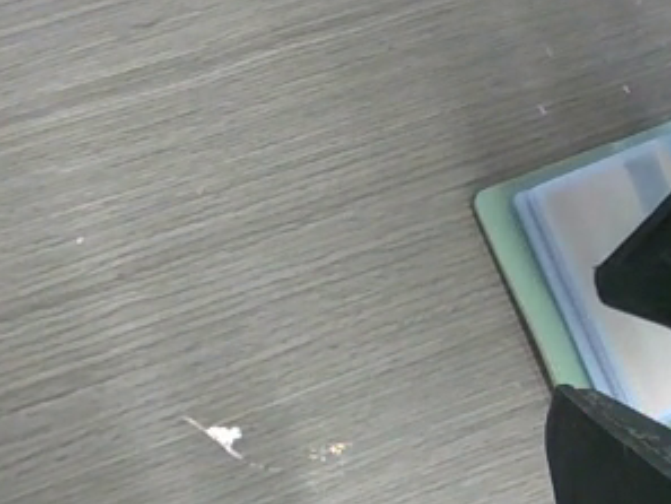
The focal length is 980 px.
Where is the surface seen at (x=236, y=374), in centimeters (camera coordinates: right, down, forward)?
(-3.4, 4.2, 32.9)

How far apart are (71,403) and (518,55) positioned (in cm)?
20.5

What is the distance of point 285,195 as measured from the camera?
0.345 meters

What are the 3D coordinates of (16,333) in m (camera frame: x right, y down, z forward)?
(-0.107, 0.027, 0.320)

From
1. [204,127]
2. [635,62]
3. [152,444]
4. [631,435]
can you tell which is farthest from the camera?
[635,62]

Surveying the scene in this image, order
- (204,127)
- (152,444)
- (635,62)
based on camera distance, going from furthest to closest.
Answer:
1. (635,62)
2. (204,127)
3. (152,444)

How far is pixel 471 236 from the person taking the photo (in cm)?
35.3

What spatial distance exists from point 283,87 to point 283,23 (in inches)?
0.96

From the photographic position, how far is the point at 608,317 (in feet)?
1.142

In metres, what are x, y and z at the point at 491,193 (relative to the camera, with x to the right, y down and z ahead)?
(0.055, -0.021, 0.355)

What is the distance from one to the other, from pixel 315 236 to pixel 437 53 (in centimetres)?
8.4

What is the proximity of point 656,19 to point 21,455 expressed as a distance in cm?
28.2

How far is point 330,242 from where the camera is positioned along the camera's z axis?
344 mm

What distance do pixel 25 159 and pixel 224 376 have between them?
0.102 metres

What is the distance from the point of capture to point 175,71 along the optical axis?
0.348 m

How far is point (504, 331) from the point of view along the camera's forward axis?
348 millimetres

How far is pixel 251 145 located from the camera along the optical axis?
13.66 inches

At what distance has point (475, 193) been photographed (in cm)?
35.6

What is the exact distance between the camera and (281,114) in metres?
0.351

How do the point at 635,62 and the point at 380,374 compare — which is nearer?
the point at 380,374

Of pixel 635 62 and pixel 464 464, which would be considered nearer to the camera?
pixel 464 464

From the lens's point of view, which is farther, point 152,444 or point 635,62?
point 635,62

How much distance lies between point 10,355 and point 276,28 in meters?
0.150
